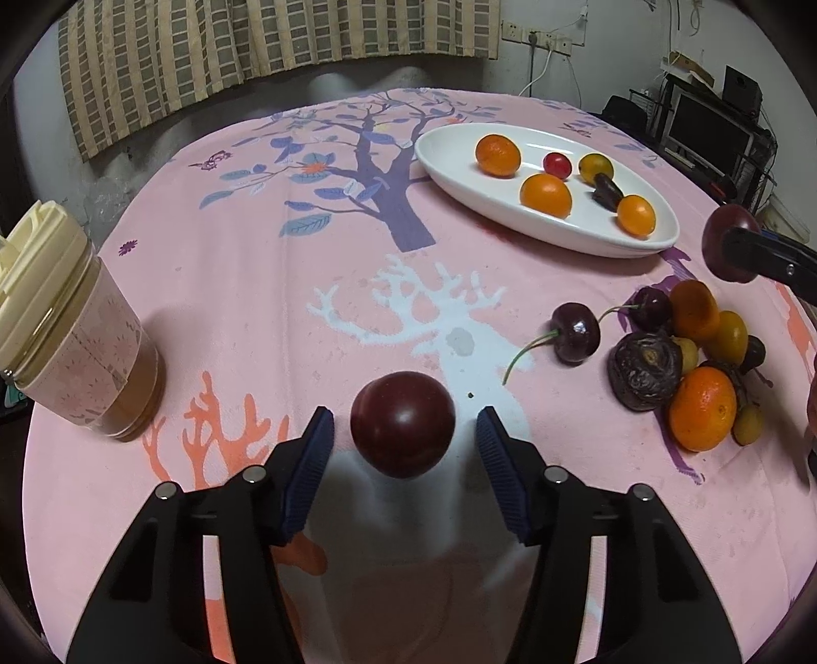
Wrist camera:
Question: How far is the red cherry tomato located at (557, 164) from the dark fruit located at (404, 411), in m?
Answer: Approx. 0.286 m

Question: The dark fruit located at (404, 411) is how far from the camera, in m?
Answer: Approx. 0.098 m

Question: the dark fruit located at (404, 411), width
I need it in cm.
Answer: Approx. 3.5 cm

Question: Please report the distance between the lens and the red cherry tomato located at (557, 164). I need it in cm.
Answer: Approx. 24.8 cm

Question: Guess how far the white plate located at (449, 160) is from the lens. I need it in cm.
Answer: Approx. 26.4 cm

